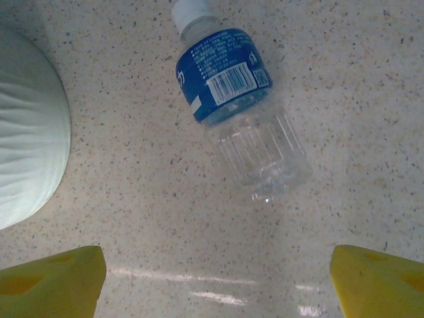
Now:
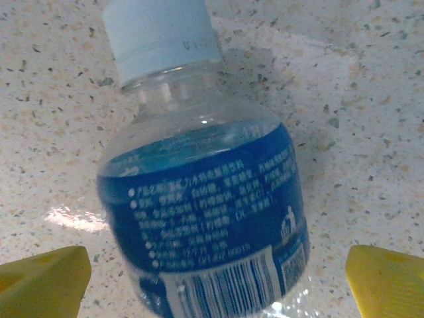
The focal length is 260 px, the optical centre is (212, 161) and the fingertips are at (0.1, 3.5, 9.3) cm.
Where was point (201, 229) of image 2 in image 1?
[217, 55]
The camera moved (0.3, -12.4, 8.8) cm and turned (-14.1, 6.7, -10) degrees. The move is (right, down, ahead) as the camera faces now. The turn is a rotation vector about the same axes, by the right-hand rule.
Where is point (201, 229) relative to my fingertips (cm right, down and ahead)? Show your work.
Match in image 1: (217, 55)
Lens distortion: small
With the camera's turn undone = (217, 55) rotated by (14.1, -6.7, 10) degrees = (212, -29)
Disparity in y = -29 - 229 = -258 px
Pixels from centre = -29 - 161 = -190 px
Depth = (focal length * move down - pixels from centre * move ahead) / disparity = (260 * (-12.4) - (-190) * 8.8) / (-258) = (-3224 - (-1672)) / (-258) = -1552 / (-258) = 6.0 cm
Right of the camera = (x - centre x) * depth / focal length = (201 - 212) * 6.0 / 260 = -0.3 cm
Down from the camera = (y - centre y) * depth / focal length = (229 - 161) * 6.0 / 260 = 1.6 cm
From the fingertips = (right, down, depth) - fingertips = (-0.3, 1.6, 6.0) - (0.1, 3.5, 9.3) = (-0.4, -1.9, -3.3) cm
If I closed now, would that point be between the fingertips? no
